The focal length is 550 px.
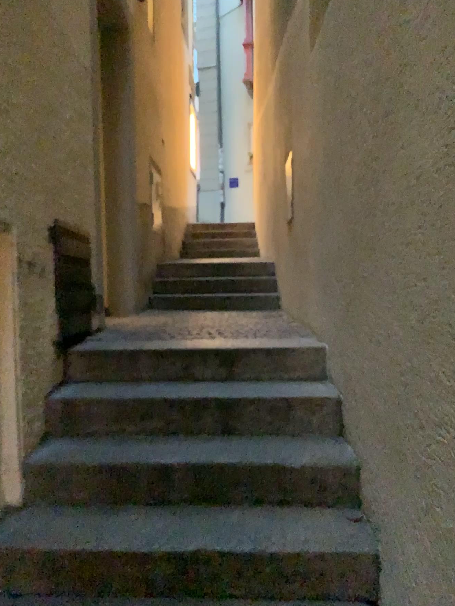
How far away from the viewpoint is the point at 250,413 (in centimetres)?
251

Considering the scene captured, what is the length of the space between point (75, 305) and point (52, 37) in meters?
1.32

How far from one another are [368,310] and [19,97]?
157 centimetres

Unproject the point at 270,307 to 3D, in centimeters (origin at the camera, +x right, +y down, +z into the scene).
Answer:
(39, 4, 495)

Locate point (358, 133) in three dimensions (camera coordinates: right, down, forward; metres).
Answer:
(0.48, -0.63, 2.04)

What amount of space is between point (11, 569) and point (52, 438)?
619 mm

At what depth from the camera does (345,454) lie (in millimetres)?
2199

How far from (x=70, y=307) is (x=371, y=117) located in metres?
1.81

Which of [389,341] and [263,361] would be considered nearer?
[389,341]

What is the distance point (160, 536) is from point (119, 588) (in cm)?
20

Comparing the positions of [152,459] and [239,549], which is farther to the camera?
[152,459]

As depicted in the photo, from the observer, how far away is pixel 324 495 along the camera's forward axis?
82.0 inches

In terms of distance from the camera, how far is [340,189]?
238 cm

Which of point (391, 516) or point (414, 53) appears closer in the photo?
point (414, 53)

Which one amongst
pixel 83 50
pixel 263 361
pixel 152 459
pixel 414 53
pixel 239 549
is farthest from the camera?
pixel 83 50

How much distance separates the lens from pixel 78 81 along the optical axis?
300 centimetres

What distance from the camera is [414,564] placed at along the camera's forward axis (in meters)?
1.40

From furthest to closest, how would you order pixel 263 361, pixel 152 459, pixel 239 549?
pixel 263 361 → pixel 152 459 → pixel 239 549

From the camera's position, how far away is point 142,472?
2140 mm

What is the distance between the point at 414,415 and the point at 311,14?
8.23 feet

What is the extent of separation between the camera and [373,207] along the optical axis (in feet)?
6.01

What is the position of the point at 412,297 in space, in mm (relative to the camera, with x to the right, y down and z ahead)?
(476, -14, 1428)

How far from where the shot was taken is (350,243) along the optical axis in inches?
87.3
